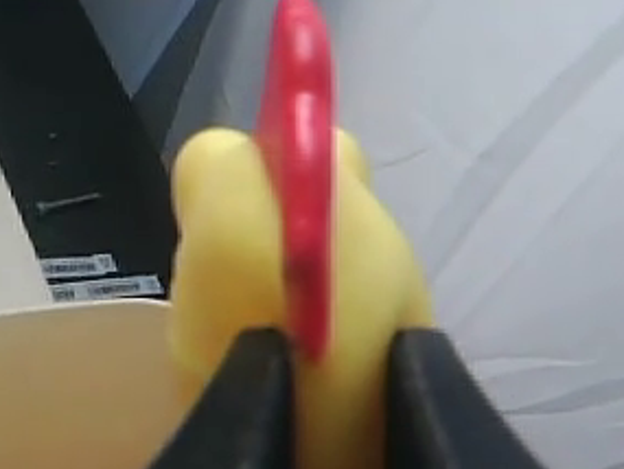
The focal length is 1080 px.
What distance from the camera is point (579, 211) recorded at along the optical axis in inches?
20.10

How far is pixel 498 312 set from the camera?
551 mm

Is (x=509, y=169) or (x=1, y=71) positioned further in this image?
(x=1, y=71)

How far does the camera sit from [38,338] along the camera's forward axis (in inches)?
14.47

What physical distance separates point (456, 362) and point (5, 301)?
0.476 m

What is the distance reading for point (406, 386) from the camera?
0.338 feet

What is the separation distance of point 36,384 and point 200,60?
60.7 centimetres

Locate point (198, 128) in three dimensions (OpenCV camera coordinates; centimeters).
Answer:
(-10.1, -9.4, 95.1)

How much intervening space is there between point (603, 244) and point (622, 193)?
0.085ft

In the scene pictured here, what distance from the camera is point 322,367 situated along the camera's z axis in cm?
10.8

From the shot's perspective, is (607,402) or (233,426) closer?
(233,426)

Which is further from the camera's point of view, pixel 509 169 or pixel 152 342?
pixel 509 169

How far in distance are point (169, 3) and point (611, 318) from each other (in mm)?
662

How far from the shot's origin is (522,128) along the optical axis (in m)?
0.539

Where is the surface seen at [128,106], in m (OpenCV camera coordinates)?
(-0.180, -0.125, 1.050)

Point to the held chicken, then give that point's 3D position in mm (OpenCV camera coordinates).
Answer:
(224, 231), at (-10, 0, 122)

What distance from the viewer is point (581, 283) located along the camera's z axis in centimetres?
51.1

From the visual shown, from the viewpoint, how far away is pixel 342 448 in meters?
0.110
